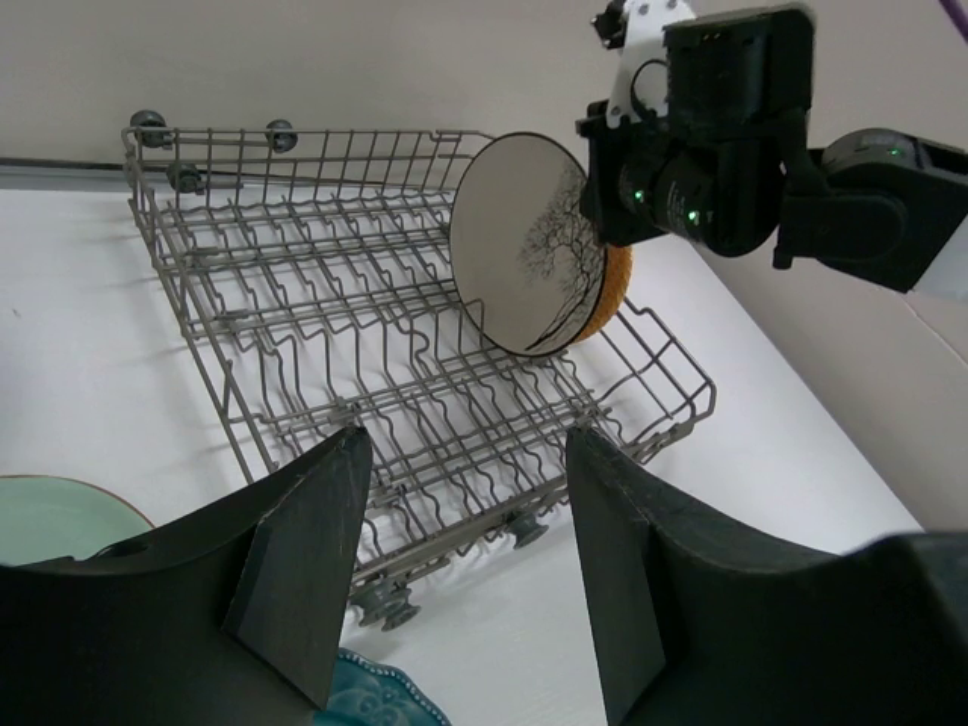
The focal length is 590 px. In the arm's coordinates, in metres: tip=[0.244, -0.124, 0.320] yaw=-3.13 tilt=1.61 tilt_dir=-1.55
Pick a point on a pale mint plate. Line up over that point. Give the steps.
Pale mint plate: pixel (52, 518)
Going straight down, the gripper lands at: (304, 709)
Error right in the picture ≈ -0.180 m
Error up in the picture ≈ 0.094 m
Picture right, in the arm's axes = (cos(yaw), sin(yaw)) = (cos(-3.13), sin(-3.13)) = (-1.000, -0.012)
Picture up, in the arm's axes = (-sin(yaw), cos(yaw)) = (0.012, -1.000)
Move = error right * picture right + error up * picture up = -0.180 * (-1.000, -0.012) + 0.094 * (0.012, -1.000) = (0.181, -0.092) m
New position = tip + move = (0.244, -0.124) + (0.181, -0.092) = (0.425, -0.216) m
Length of the move = sqrt(0.181^2 + (-0.092)^2) = 0.203 m
Lined up before moving (within 0.02 m)? 0.203 >= 0.02, so no
